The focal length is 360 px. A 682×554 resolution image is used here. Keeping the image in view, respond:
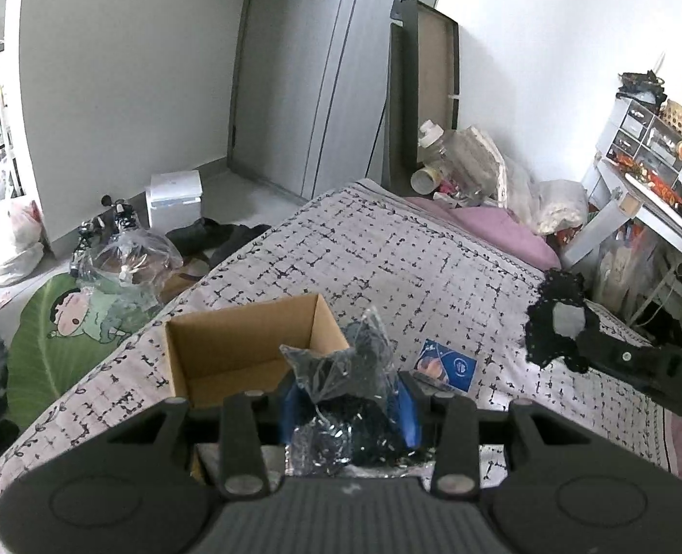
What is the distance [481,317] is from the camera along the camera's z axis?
19.92 inches

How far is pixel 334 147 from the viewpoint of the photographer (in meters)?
1.31

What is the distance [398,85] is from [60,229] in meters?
1.18

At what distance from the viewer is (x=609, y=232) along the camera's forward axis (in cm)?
58.2

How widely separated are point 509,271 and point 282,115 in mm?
1135

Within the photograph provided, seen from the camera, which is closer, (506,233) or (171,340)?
(171,340)

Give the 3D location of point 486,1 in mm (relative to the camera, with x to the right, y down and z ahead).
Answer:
(417, -820, 767)

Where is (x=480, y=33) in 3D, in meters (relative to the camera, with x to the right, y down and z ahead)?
(0.407, -0.732, 0.838)

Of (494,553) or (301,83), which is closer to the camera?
(494,553)

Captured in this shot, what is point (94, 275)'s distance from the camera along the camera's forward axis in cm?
89.9

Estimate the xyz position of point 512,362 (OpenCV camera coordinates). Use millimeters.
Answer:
(237, 117, 449)

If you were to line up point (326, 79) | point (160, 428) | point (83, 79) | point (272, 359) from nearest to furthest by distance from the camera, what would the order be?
point (160, 428) < point (272, 359) < point (83, 79) < point (326, 79)

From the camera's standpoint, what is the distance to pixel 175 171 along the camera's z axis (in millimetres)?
1373

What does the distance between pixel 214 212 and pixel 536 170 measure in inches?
46.78

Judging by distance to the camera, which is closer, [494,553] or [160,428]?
[494,553]

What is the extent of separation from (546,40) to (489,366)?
3.080 ft

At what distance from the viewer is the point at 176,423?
0.255 ft

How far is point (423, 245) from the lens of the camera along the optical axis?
59.7 cm

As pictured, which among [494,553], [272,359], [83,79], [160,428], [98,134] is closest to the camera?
[494,553]

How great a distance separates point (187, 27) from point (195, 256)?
2.836 feet

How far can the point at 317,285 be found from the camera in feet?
1.63

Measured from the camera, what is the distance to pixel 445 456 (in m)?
0.07

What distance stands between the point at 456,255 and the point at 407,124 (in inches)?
13.96
